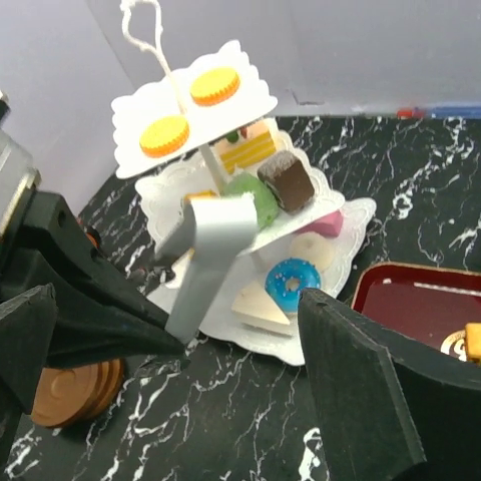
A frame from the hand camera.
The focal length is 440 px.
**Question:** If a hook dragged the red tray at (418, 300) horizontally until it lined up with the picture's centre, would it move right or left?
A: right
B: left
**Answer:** B

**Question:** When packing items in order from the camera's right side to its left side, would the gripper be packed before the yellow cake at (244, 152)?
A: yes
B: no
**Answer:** B

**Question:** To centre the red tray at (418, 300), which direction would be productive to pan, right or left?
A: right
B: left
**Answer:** A

